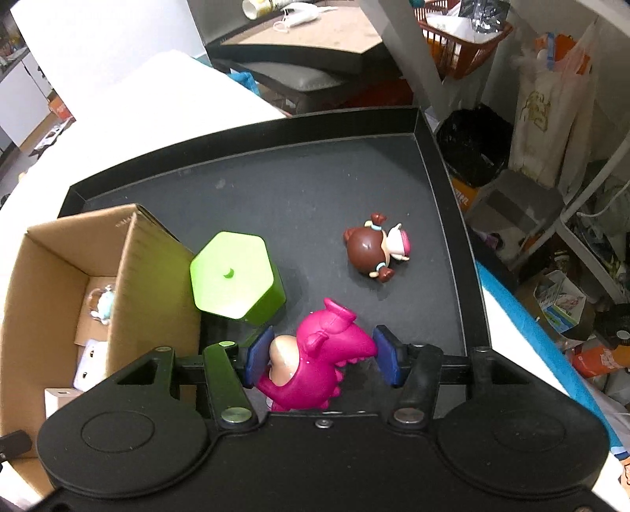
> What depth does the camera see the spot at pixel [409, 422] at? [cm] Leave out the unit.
5.3
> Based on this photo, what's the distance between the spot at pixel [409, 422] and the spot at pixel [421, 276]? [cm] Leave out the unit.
16.2
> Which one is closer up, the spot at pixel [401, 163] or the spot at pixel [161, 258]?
spot at pixel [161, 258]
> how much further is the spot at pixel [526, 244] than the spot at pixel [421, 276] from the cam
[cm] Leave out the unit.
45.2
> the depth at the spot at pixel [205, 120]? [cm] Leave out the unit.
30.9
